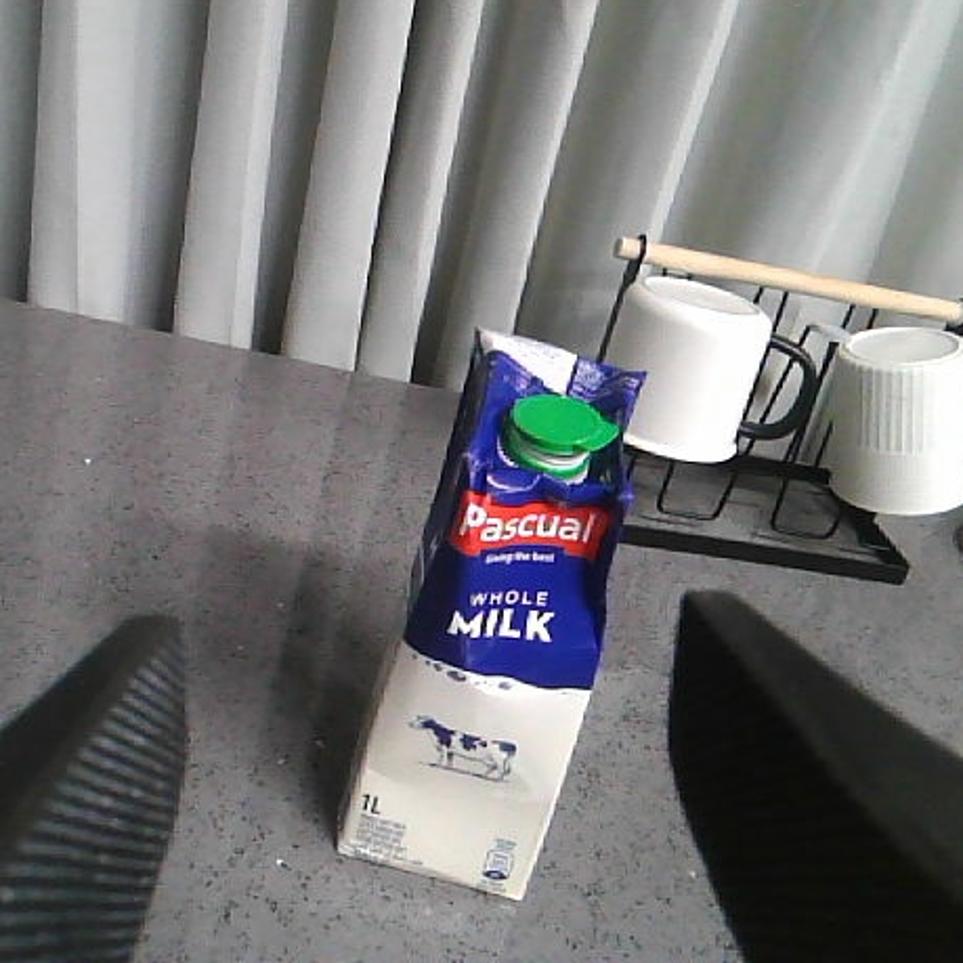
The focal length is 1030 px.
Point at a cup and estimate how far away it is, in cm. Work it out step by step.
Position in the image: (693, 334)
Endpoints: (604, 348), (810, 404)
Apparent size = √((810 − 604)² + (404 − 348)²) = 213 px
Physical size ≈ 12.8 cm
Depth = focal length × physical size / apparent size = 1030 × 12.8 / 213 = 61.9 cm
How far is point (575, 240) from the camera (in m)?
0.76
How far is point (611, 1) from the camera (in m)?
0.70
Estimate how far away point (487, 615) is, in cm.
33.9
